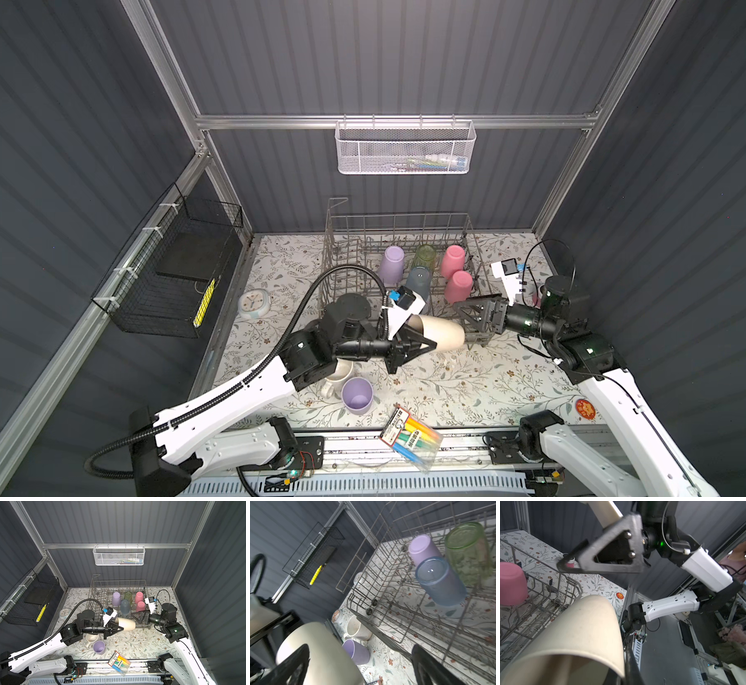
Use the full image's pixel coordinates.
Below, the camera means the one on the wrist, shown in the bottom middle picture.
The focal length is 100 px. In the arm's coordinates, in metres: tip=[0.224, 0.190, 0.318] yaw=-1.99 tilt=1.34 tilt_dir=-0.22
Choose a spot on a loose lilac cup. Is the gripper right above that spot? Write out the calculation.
Loose lilac cup: at (356, 652)
Going straight down, the gripper lands at: (440, 683)
Error right in the picture ≈ -0.208 m
Error up in the picture ≈ 0.089 m
Picture right, in the arm's axes = (cos(yaw), sin(yaw)) = (cos(-1.99), sin(-1.99)) = (-0.407, -0.913)
Picture up, in the arm's axes = (-sin(yaw), cos(yaw)) = (0.913, -0.407)
Move = error right × picture right + error up × picture up = -0.208 × (-0.407, -0.913) + 0.089 × (0.913, -0.407) = (0.166, 0.154) m
New position = tip + move = (0.224, 0.190) + (0.166, 0.154) = (0.390, 0.344) m
Distance to move = √(0.166² + 0.154²) = 0.226 m
Lined up (within 0.02 m)? 0.226 ≥ 0.02, so no
